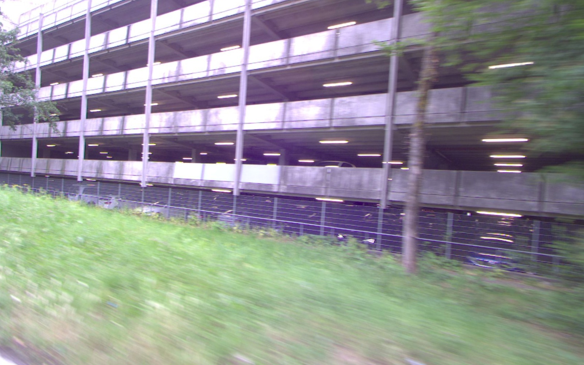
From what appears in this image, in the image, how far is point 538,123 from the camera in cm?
427

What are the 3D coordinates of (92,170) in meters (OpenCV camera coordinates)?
(-14.16, -0.86, 25.02)

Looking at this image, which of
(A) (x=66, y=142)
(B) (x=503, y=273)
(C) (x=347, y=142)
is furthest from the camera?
(A) (x=66, y=142)

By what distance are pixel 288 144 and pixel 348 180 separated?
737 cm

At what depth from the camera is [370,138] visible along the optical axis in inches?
709

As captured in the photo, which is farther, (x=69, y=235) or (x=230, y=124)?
(x=230, y=124)

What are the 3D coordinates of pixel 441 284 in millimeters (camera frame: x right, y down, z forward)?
(3754, 2486, 9019)

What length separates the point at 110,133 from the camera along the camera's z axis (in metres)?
23.9

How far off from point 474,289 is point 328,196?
746 cm

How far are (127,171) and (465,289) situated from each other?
20.8 metres

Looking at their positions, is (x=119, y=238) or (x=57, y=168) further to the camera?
(x=57, y=168)

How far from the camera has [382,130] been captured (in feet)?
49.2

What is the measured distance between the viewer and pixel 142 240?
6.08m

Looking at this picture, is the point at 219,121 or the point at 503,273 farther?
the point at 219,121

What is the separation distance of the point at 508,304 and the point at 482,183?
18.6 ft

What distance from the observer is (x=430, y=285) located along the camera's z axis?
8.16 m

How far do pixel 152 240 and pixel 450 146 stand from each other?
16.5m

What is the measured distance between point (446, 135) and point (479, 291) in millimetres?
8215

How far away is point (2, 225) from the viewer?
5823 mm

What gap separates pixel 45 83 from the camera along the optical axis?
35.4 metres

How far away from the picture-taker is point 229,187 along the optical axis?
1816cm

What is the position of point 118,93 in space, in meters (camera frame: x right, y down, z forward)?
(-11.64, -5.73, 23.92)

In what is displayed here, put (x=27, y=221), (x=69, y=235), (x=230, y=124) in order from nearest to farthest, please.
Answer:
(x=69, y=235) < (x=27, y=221) < (x=230, y=124)
